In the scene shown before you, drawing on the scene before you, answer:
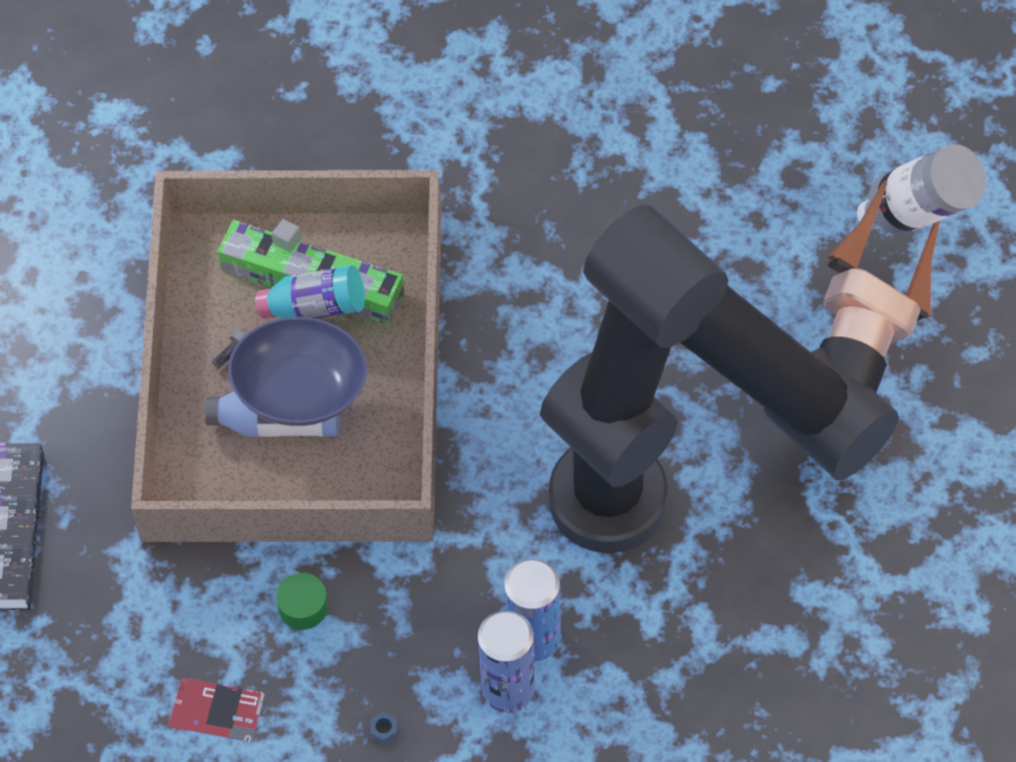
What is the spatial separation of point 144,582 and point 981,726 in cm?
85.3

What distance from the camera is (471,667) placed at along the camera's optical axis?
3343mm

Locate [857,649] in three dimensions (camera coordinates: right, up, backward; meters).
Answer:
(0.349, -0.268, -3.342)

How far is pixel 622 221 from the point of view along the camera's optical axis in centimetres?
308.5

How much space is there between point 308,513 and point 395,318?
27.8 cm

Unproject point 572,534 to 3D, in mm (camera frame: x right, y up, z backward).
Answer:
(66, -155, -3385)

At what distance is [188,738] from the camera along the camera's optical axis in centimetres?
331.3

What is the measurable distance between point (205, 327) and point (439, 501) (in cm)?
32.3

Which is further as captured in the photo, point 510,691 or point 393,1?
point 393,1

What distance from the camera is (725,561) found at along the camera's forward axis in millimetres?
3392

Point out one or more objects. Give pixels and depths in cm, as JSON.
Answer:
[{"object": "bottle", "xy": [314, 295], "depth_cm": 346.5}, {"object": "cylinder", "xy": [302, 601], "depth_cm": 335.0}]

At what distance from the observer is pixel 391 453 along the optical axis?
3457mm

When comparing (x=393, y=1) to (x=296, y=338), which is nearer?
(x=296, y=338)

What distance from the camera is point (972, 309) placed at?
352.7 centimetres

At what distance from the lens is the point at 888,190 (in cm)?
344.3

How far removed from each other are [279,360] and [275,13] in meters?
0.480

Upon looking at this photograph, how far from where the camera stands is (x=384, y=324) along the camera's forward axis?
11.585 ft
